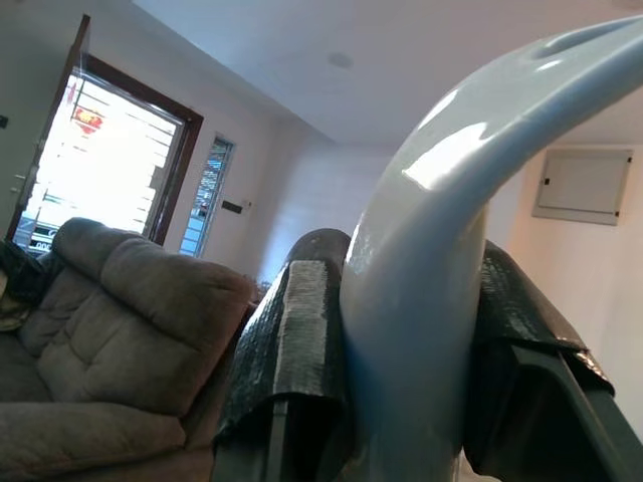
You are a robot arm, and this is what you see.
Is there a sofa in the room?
Yes, there is a sofa on the left side.

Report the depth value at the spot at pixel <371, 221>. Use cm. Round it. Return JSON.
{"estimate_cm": 6}

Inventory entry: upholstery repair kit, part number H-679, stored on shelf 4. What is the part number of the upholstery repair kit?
The part number is H-679.

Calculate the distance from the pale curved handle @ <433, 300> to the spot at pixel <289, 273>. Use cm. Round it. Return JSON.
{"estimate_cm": 2}

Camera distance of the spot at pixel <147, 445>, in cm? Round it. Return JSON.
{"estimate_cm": 87}

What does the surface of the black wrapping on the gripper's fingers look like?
It has a fine, woven-looking texture with a shiny finish.

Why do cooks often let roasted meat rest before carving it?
Resting helps the meat hold on to its juices when it is cut.

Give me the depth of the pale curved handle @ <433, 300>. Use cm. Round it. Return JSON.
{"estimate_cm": 6}

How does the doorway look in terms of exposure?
Very bright and overexposed.

